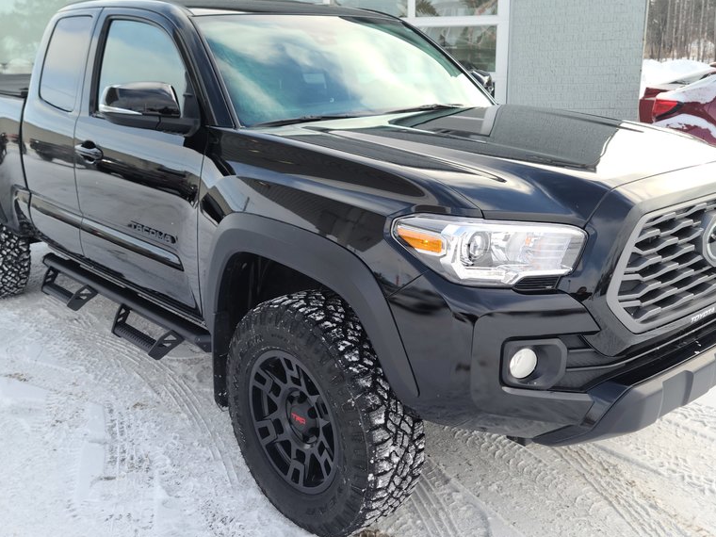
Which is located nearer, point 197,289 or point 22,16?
point 197,289

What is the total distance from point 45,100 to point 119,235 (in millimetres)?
1114

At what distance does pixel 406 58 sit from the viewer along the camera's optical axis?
356 cm

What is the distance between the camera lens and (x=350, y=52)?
3.33m

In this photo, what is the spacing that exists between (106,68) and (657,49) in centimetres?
3461

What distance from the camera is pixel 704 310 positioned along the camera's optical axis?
234 centimetres

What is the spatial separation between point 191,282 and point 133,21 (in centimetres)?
132

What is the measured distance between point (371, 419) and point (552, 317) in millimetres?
625

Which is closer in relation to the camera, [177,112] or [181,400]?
[177,112]

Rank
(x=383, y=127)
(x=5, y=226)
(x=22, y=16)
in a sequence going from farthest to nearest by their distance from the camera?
1. (x=22, y=16)
2. (x=5, y=226)
3. (x=383, y=127)

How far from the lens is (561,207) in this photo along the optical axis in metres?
2.08

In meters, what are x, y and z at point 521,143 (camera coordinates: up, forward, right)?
(0.44, 2.57, 0.58)

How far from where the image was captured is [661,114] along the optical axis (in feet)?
20.8

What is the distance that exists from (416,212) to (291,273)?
2.92 ft

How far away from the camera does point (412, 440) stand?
2337 mm

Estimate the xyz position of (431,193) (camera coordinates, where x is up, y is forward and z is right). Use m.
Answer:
(0.21, 2.09, 0.21)

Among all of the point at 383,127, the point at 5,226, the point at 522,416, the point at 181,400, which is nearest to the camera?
the point at 522,416

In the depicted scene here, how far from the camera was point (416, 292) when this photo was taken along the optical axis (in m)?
2.05

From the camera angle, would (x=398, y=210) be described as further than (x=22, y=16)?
No

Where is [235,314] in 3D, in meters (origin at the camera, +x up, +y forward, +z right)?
(-0.18, 2.87, -0.48)

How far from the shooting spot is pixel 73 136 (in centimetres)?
359

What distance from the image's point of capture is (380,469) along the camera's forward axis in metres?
2.27

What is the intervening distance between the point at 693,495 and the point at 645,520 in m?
0.28
